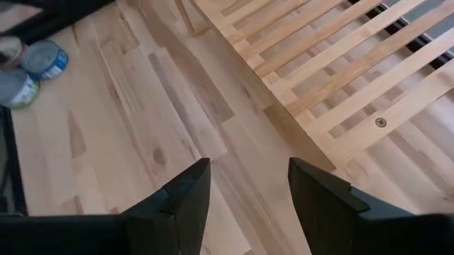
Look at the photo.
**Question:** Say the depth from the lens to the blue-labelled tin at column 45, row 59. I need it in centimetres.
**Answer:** approximately 49.6 centimetres

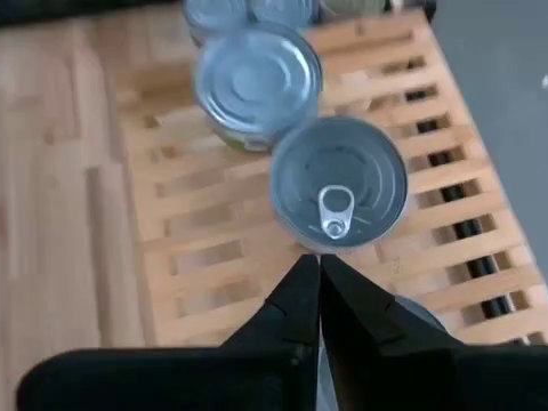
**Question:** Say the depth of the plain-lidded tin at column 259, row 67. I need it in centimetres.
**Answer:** approximately 24.4 centimetres

